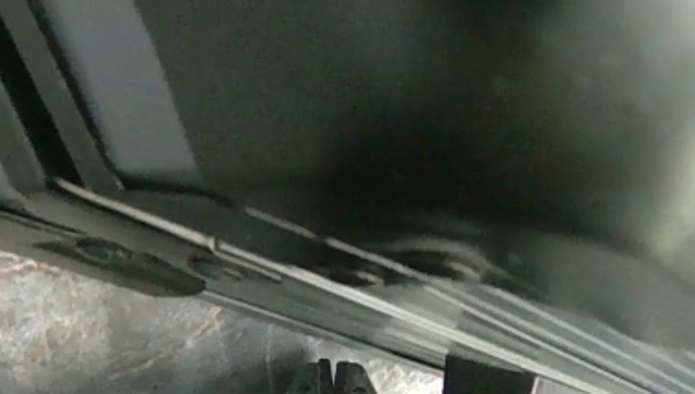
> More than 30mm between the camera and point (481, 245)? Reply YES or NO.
YES
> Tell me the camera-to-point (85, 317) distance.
116mm
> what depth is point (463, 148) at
41mm
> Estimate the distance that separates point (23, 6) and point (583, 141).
37mm
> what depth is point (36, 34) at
54mm
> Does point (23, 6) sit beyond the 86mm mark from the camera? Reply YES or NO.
NO
